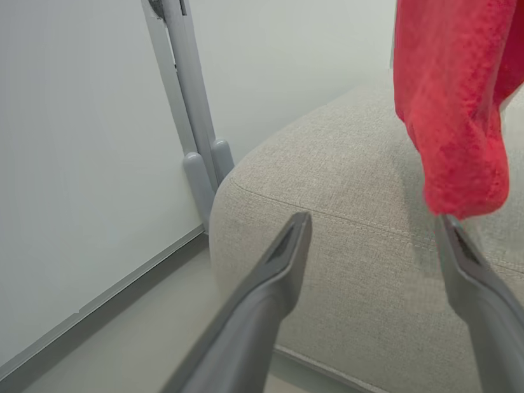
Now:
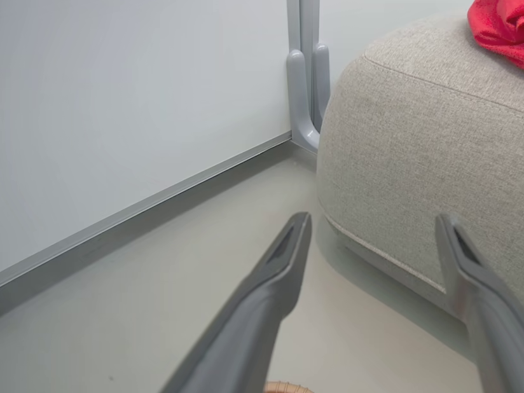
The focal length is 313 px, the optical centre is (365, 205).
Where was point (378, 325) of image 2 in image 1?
out of view
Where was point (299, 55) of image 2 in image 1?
[195, 156]
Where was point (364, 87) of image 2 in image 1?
[231, 210]
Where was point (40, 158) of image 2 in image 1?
out of view
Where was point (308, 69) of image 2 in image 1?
[209, 166]
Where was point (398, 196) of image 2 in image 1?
hidden
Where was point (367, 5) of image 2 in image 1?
[262, 95]
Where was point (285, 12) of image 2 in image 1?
[173, 122]
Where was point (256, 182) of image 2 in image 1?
[172, 282]
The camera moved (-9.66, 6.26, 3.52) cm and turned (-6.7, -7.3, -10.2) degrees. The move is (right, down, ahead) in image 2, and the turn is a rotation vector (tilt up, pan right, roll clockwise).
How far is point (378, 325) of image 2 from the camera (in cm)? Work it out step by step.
In image 1: out of view, so can't triangulate
Depth by eye ≈ 44.1 cm
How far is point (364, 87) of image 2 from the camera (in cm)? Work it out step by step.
In image 1: (231, 210)
Lens distortion: small
Without the rotation = (231, 210) rotated by (6.7, 7.3, 10.2) degrees = (279, 154)
Parallax in x = 279 − 364 = -85 px
Pixels from centre = 279 − 365 = -86 px
Depth = (focal length × move right − pixels from centre × move ahead) ÷ parallax = (313 × (-9.66) − (-86) × 3.52) ÷ (-85) = (-3023.58 − (-302.72)) ÷ (-85) = -2720.86 ÷ (-85) = 32.0 cm
